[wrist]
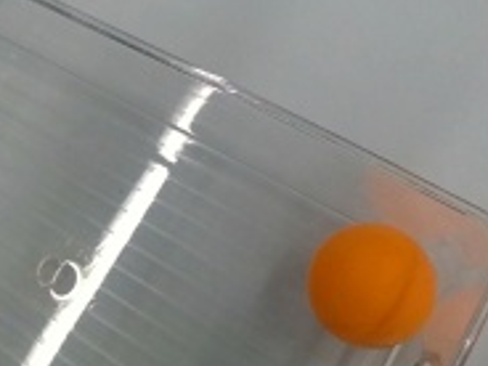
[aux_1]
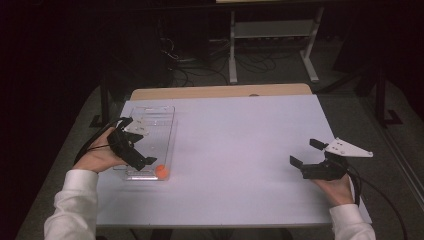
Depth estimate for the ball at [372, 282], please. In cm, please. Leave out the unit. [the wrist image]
18.0
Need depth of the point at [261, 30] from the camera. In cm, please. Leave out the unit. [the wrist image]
25.1
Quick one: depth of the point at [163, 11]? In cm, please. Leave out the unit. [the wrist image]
25.9
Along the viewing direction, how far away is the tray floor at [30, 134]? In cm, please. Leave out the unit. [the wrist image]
25.2
